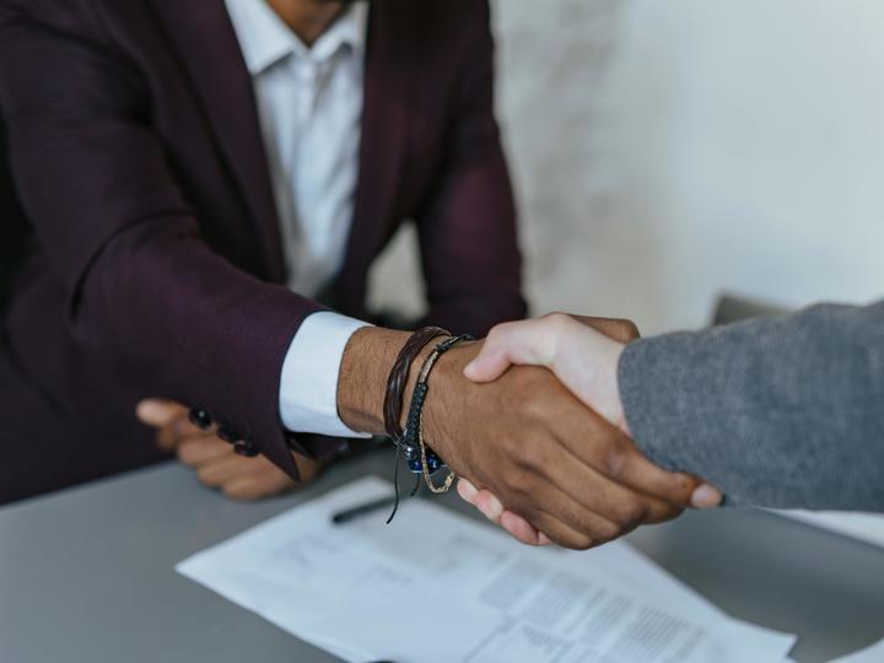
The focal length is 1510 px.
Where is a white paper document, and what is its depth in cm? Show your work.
Position in the image: (467, 591)
Edge pixels: (187, 561), (791, 640)
Size in pixels = sqrt((791 - 187)**2 + (640 - 561)**2) = 609 px
Actual size ~ 38.0 cm
Distance from the camera = focal length * actual size / size in pixels = 1510 * 38.0 / 609 = 94.2 cm
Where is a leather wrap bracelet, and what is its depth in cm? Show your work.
Position in the image: (403, 377)
Edge pixels: (387, 434), (424, 327)
Size in pixels = sqrt((424 - 387)**2 + (434 - 327)**2) = 113 px
Actual size ~ 6.6 cm
Distance from the camera = focal length * actual size / size in pixels = 1510 * 6.6 / 113 = 88.2 cm
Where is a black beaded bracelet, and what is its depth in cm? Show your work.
Position in the image: (414, 431)
Edge pixels: (389, 522), (441, 343)
Size in pixels = sqrt((441 - 389)**2 + (522 - 343)**2) = 186 px
Actual size ~ 11.0 cm
Distance from the camera = focal length * actual size / size in pixels = 1510 * 11.0 / 186 = 89.3 cm
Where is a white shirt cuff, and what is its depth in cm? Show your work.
Position in the image: (316, 375)
Edge pixels: (307, 432), (325, 311)
Size in pixels = sqrt((325 - 307)**2 + (432 - 311)**2) = 122 px
Actual size ~ 7.5 cm
Distance from the camera = focal length * actual size / size in pixels = 1510 * 7.5 / 122 = 92.8 cm
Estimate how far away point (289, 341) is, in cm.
92.7
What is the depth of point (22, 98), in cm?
109.7
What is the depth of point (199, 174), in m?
1.14
